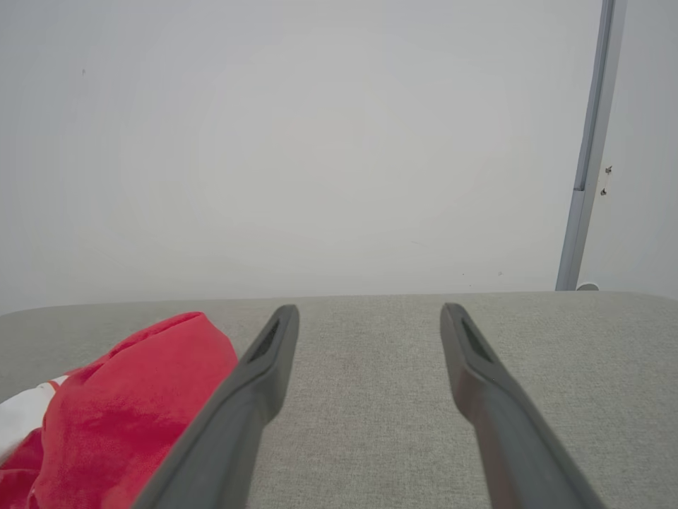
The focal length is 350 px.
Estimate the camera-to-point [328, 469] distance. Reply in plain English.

Depth: 249 mm.

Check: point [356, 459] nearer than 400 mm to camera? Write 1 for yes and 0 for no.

1

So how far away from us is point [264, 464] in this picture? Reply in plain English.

Roughly 259 mm from the viewpoint.

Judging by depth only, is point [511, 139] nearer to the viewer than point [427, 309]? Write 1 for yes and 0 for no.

0

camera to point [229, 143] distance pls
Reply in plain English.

591 mm or so.

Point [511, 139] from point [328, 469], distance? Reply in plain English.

~515 mm

